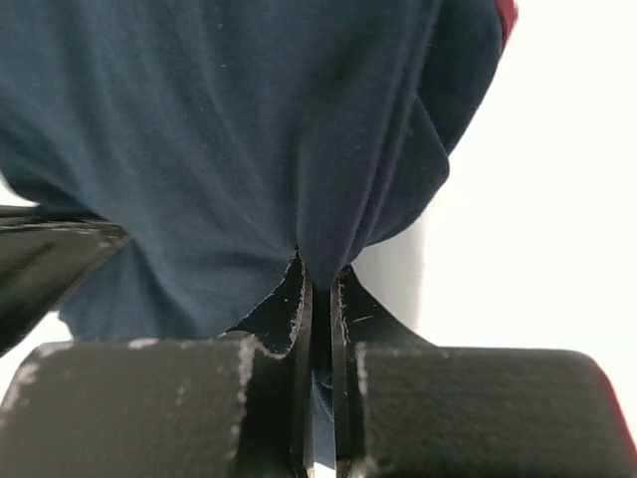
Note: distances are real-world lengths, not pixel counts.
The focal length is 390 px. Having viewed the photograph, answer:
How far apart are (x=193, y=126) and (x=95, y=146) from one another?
0.051 metres

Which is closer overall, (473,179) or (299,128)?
(299,128)

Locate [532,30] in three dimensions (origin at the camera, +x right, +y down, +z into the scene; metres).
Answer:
(0.080, -0.086, 0.148)

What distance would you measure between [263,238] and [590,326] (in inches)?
6.22

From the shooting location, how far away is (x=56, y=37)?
0.147 metres

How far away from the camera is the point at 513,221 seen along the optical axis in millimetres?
175

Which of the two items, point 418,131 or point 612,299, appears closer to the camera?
point 418,131

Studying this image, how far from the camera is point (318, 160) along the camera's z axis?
0.413ft

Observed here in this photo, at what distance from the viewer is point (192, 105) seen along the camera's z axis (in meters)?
0.141

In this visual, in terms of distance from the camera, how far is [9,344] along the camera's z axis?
0.548 feet

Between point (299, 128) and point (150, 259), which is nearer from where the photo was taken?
point (299, 128)

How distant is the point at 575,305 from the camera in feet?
0.591

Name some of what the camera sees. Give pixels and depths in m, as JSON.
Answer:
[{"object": "navy cloth", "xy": [229, 128], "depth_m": 0.136}]

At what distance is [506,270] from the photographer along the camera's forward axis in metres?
0.184

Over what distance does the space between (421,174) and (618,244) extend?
0.101m

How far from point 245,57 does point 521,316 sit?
0.553ft

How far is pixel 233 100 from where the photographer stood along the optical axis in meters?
0.132

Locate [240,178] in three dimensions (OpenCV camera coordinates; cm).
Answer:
(-3.2, -2.7, 14.3)
